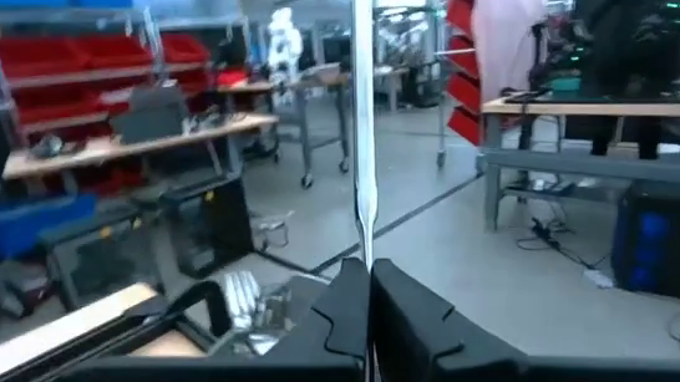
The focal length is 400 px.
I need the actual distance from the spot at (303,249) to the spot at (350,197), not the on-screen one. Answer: 96.5 cm
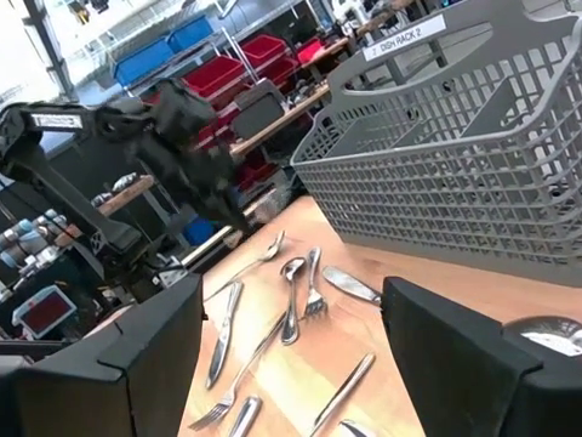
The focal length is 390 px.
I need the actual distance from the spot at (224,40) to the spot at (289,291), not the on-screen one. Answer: 371.6 cm
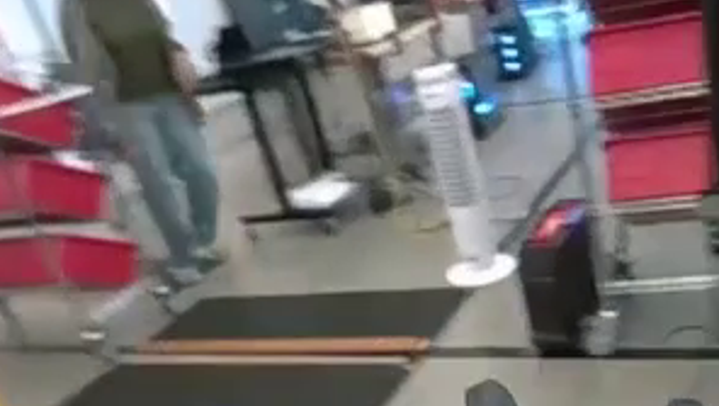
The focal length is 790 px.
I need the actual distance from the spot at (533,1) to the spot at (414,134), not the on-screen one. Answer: 146.0 cm
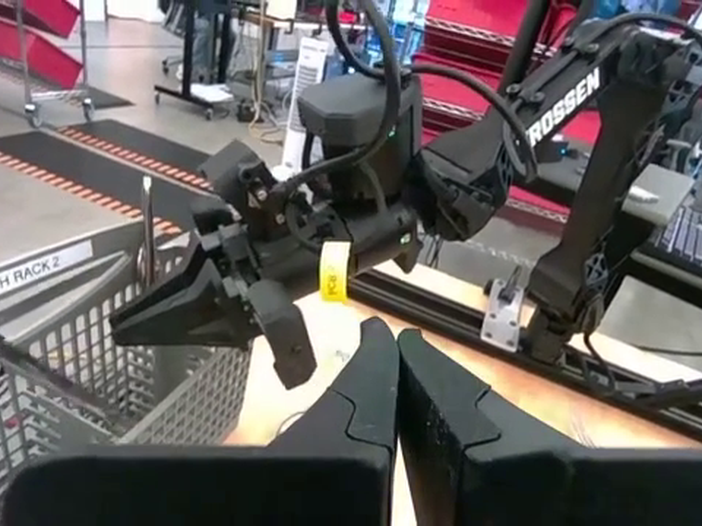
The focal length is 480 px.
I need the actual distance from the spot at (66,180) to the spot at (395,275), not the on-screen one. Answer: 238.2 cm
